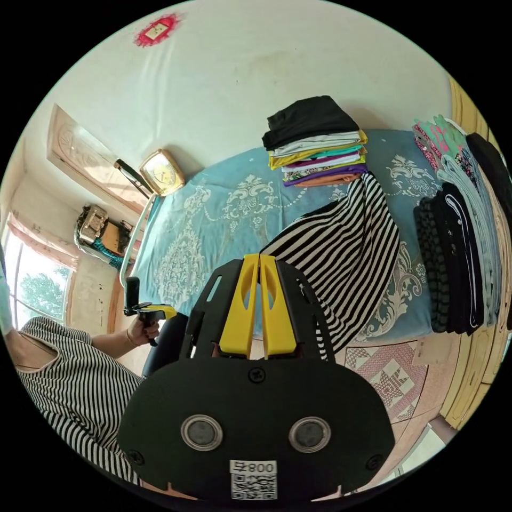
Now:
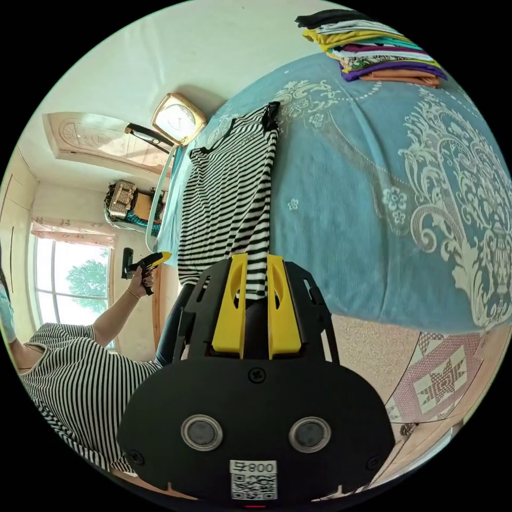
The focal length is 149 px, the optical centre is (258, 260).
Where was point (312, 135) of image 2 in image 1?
[252, 233]
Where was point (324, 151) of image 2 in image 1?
[256, 247]
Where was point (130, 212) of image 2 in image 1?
[98, 239]
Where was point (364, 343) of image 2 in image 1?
hidden
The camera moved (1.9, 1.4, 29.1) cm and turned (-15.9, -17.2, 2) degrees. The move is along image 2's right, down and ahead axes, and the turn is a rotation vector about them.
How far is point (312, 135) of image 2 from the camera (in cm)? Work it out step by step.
Same point in image 1: (252, 233)
Lens distortion: too large to triangulate
Depth: about 26.9 cm
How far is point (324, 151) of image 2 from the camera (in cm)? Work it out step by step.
Same point in image 1: (256, 247)
Lens distortion: too large to triangulate
Depth: about 25.0 cm
